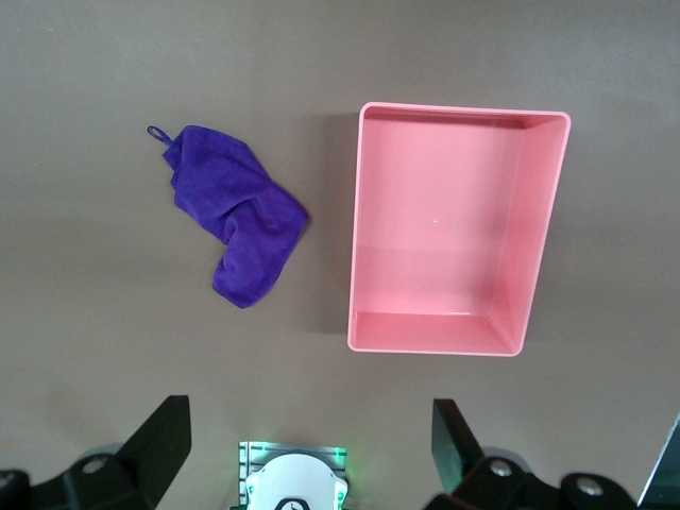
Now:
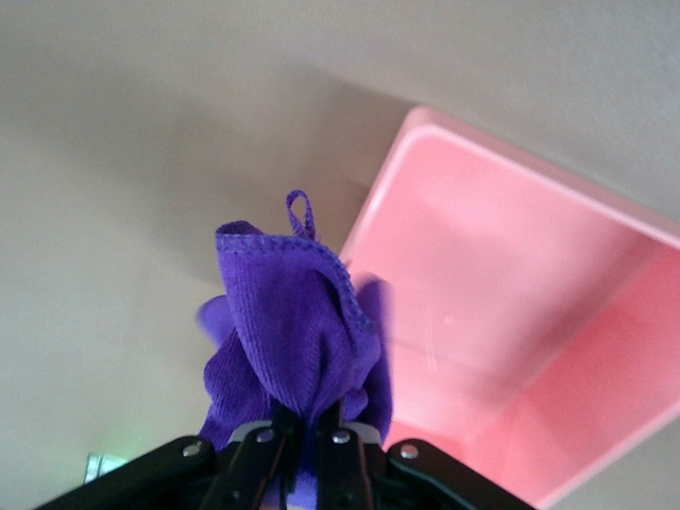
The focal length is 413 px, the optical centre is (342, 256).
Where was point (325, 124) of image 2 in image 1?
[327, 138]
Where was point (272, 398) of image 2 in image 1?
moved
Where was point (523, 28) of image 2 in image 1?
[398, 59]
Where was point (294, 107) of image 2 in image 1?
[309, 136]
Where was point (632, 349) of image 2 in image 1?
[531, 186]
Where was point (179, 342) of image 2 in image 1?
[283, 310]
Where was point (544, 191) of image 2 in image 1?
[447, 128]
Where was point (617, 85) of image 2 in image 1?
[453, 66]
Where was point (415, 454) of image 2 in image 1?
on the gripper
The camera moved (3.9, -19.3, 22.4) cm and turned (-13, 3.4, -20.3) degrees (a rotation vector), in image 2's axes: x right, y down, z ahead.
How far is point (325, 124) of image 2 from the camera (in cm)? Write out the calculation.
In image 1: (327, 138)
Lens distortion: small
Corrected for the turn = (327, 138) rotated by (13, -3.4, 20.3) degrees = (364, 27)
Parallax in y = 27 - 124 = -97 px
Pixels from centre = 27 - 256 = -229 px
Depth = (focal length × move down - pixels from centre × move ahead) / parallax = (413 × (-19.3) - (-229) × 22.4) / (-97) = (-7970.9 - (-5129.6)) / (-97) = -2841.3 / (-97) = 29.3 cm
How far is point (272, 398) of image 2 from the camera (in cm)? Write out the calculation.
In image 1: it moved, so can't triangulate
Depth ≈ 13.6 cm
